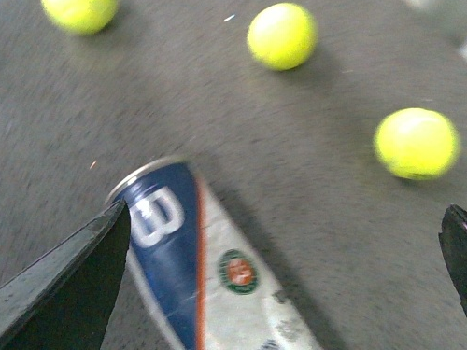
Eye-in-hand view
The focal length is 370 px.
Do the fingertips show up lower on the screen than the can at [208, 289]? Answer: No.
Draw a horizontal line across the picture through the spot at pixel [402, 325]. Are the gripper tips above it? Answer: Yes.
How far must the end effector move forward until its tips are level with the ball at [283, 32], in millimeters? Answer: 291 mm.
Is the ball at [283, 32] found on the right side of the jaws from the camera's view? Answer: Yes.
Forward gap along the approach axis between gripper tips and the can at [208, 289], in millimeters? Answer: 74 mm.
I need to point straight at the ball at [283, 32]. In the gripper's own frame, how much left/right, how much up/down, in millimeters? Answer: Right by 24 mm, then down by 30 mm.
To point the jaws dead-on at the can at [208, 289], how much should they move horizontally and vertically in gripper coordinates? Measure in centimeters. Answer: Left by 3.4 cm, then down by 13.2 cm.
